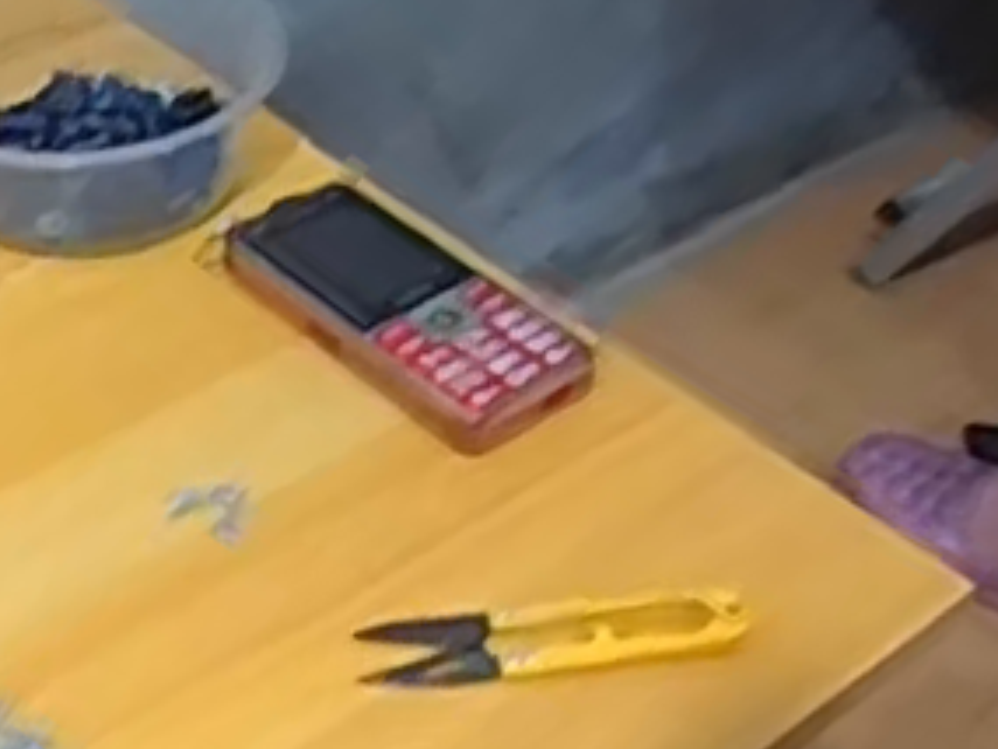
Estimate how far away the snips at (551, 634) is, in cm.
53.7
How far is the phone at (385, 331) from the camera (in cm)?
64.3
